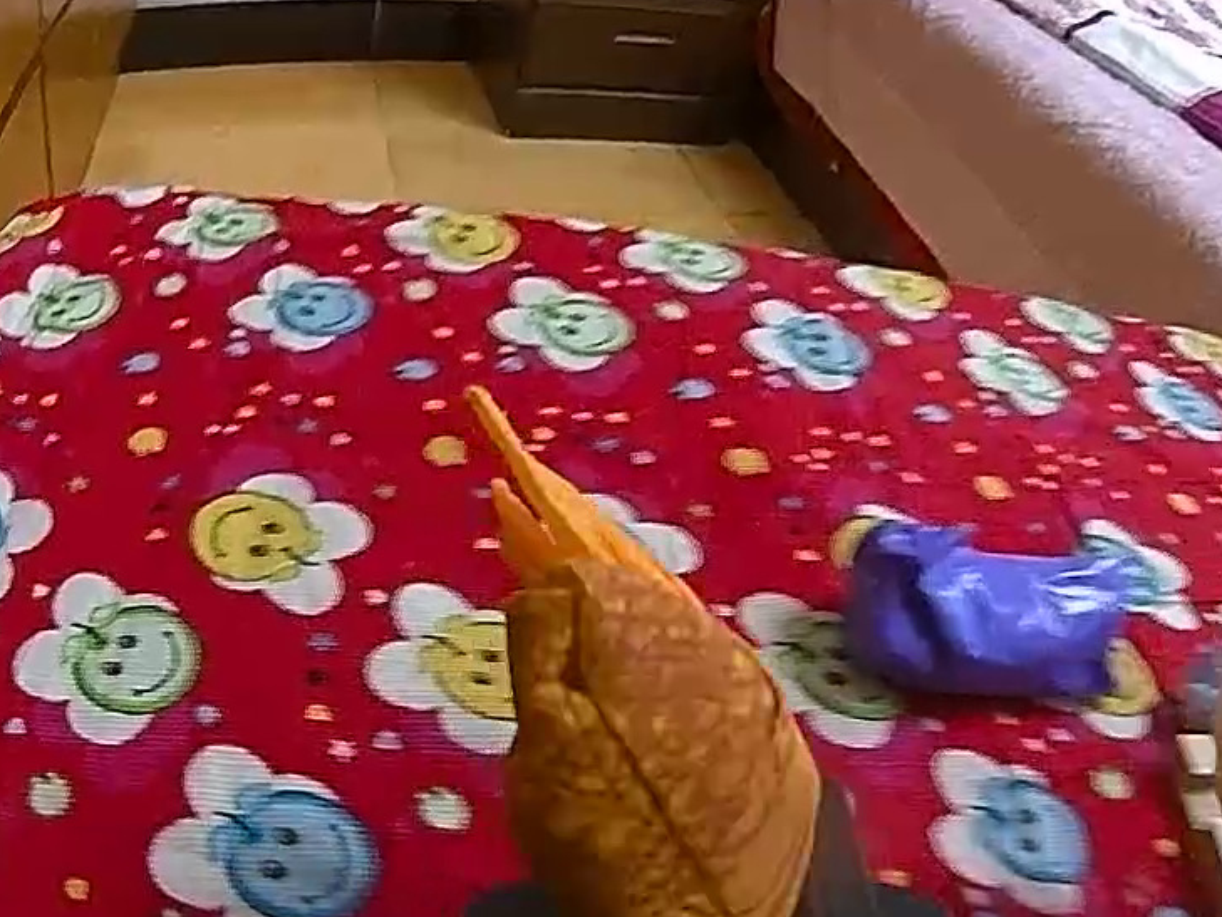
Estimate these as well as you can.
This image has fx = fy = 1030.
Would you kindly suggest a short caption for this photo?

Shiny purple item on cheerful flowered cloth

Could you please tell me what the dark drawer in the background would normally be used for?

A drawer is normally used for storing belongings neatly out of sight.

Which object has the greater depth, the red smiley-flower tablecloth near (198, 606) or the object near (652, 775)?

The red smiley-flower tablecloth.

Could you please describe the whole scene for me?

A bright red cloth printed with smiling flowers covers a surface in a room, with a shiny purple item lying on the right and a pointed orange-brown object reaching in from the bottom. Behind it are a tan tiled floor, dark furniture with a drawer, and what looks like the side of a bed.

